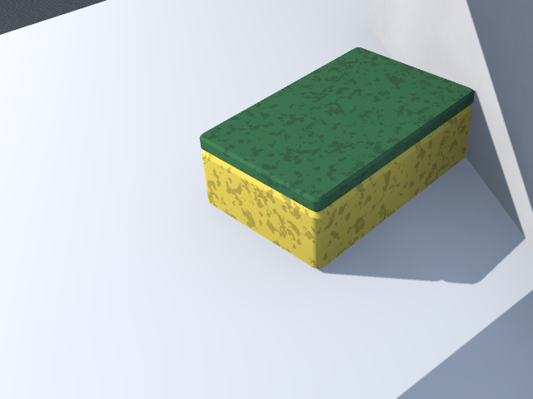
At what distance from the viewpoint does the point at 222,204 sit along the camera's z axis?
0.282 metres

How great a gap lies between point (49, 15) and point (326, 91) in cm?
252.6

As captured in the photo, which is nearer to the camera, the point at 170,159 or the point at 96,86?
the point at 170,159

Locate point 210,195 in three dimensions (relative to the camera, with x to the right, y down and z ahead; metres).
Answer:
(-0.022, -0.001, 0.286)

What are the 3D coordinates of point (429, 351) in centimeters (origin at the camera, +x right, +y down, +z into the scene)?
(5.0, 4.7, 22.8)

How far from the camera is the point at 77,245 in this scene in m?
0.277

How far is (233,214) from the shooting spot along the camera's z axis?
0.280 meters

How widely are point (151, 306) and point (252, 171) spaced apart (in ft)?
0.188

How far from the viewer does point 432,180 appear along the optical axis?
290 mm

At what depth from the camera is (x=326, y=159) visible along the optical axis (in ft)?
0.837

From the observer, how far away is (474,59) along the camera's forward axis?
0.927 feet

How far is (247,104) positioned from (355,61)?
63 mm

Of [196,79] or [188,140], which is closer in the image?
[188,140]

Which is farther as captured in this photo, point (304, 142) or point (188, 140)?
point (188, 140)

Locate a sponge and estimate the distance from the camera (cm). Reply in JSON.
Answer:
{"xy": [336, 152], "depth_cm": 25.8}

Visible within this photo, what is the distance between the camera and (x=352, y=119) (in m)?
0.274

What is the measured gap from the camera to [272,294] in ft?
0.824

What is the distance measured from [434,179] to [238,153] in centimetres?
8.2
